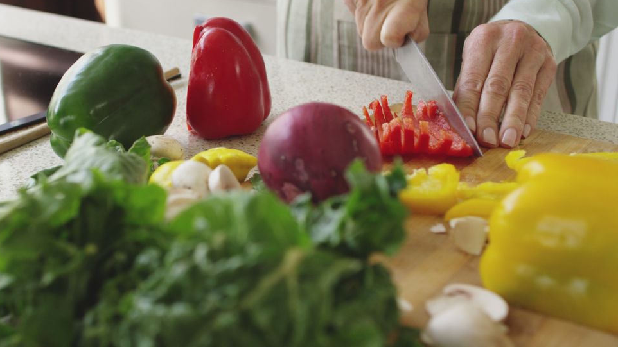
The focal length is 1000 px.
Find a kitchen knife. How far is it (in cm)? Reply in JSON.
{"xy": [433, 88], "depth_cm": 83.3}
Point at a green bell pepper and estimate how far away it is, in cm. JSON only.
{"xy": [111, 97], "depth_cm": 76.2}
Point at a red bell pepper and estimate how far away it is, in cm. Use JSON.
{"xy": [225, 81], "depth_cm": 81.2}
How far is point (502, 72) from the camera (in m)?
0.841
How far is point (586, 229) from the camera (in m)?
0.577
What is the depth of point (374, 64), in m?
1.118
